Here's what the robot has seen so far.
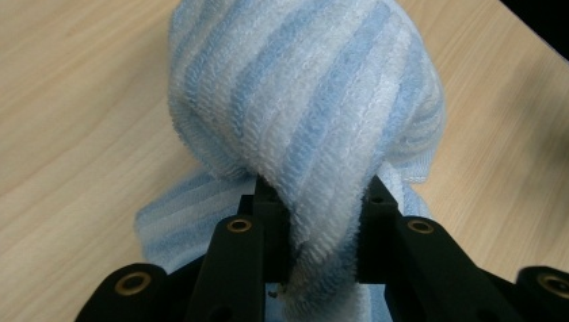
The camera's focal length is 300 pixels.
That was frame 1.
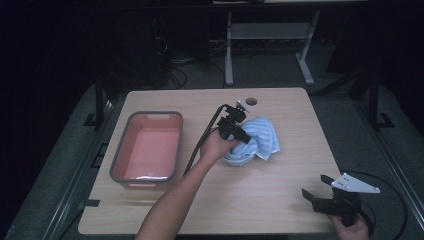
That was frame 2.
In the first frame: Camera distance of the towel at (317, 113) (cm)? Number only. 8
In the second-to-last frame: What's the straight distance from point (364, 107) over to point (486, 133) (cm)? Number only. 22
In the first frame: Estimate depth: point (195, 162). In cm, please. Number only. 19
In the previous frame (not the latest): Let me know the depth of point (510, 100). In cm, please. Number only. 26
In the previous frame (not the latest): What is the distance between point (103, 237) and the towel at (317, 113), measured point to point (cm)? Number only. 15
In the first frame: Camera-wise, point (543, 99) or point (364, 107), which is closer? point (364, 107)
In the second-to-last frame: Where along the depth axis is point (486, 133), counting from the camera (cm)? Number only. 25
